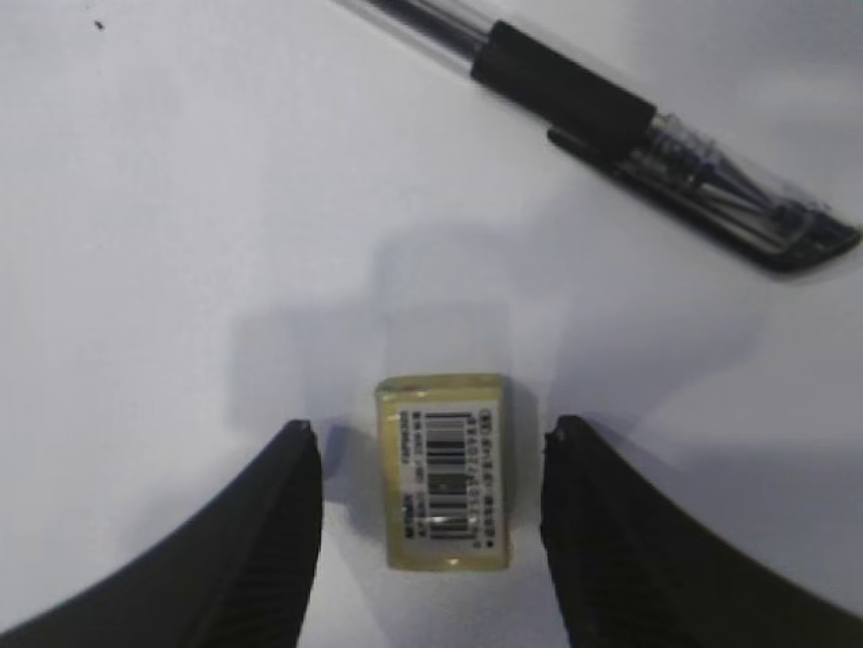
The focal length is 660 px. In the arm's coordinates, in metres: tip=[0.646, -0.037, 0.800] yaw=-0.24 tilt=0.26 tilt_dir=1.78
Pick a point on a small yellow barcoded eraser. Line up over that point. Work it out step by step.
Small yellow barcoded eraser: pixel (445, 490)
Spot straight below the gripper: (427, 437)
Offset right in the image ≈ 0.004 m
Offset up in the image ≈ -0.006 m
Image right, in the arm's axes = (cos(yaw), sin(yaw)) = (cos(-0.24), sin(-0.24)) = (0.971, -0.238)
Image up, in the arm's axes = (-sin(yaw), cos(yaw)) = (0.238, 0.971)
Move = offset right * image right + offset up * image up = 0.004 * (0.971, -0.238) + (-0.006) * (0.238, 0.971) = (0.002, -0.007) m
Goal = tip + move = (0.646, -0.037) + (0.002, -0.007) = (0.648, -0.044) m
Length of the move = sqrt(0.002^2 + (-0.007)^2) = 0.007 m
Lined up before the move (within 0.02 m)? 0.007 < 0.02, so yes
